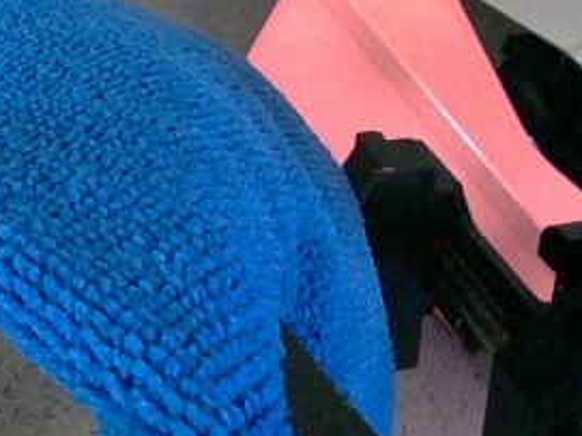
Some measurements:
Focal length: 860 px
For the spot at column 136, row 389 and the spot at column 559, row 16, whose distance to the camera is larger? the spot at column 559, row 16
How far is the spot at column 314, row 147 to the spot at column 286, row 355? 55 mm
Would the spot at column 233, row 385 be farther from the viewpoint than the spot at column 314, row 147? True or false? false
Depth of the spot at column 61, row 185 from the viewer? 84 mm
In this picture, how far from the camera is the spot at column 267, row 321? 81 mm
